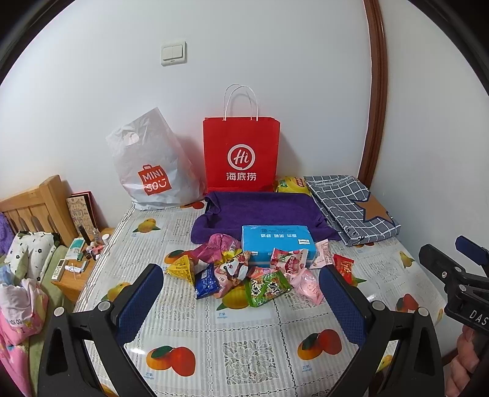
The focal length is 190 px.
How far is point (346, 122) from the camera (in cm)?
61.7
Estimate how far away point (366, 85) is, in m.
0.521
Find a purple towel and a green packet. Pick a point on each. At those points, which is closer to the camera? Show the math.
Purple towel: pixel (229, 210), depth ≈ 58.0 cm
Green packet: pixel (267, 287), depth ≈ 30.6 cm
Comparison: 30.6 < 58.0
Closer: green packet
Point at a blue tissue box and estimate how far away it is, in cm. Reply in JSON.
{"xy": [260, 240], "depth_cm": 38.2}
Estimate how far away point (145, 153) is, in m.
0.454
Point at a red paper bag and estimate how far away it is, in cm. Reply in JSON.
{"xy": [240, 146], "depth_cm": 54.0}
